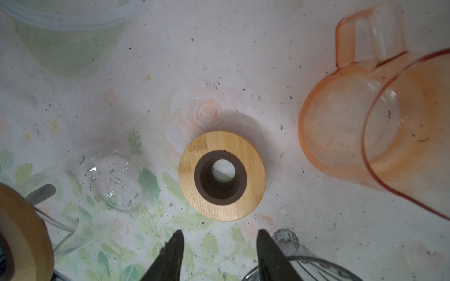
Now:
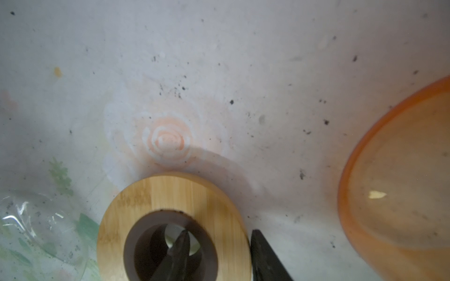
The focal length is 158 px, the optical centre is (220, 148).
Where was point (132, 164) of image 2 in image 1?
[184, 129]
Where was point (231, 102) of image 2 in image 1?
[243, 89]
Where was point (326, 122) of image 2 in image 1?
[291, 97]
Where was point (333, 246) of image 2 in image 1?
[303, 171]
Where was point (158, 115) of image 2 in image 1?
[203, 98]
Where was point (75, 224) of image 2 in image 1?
[139, 176]
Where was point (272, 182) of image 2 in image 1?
[266, 133]
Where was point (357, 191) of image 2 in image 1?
[311, 134]
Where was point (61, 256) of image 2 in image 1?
[120, 206]
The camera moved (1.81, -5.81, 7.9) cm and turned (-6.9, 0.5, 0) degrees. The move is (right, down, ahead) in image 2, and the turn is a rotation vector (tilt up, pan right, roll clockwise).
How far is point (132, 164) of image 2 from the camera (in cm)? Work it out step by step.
Match in image 1: (184, 129)
Lens distortion: small
Without the rotation = (184, 129) rotated by (6.9, -0.5, 0) degrees = (182, 109)
Parallax in y = 109 − 164 = -55 px
Pixels from centre = 109 − 148 = -39 px
Depth = (focal length × move down − pixels from centre × move ahead) / parallax = (158 × (-5.81) − (-39) × 7.9) / (-55) = (-917.98 − (-308.1)) / (-55) = -609.88 / (-55) = 11.1 cm
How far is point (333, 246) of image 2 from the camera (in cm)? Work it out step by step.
Match in image 1: (303, 171)
Lens distortion: small, but non-square pixels can throw off triangulation
Depth ≈ 10.5 cm
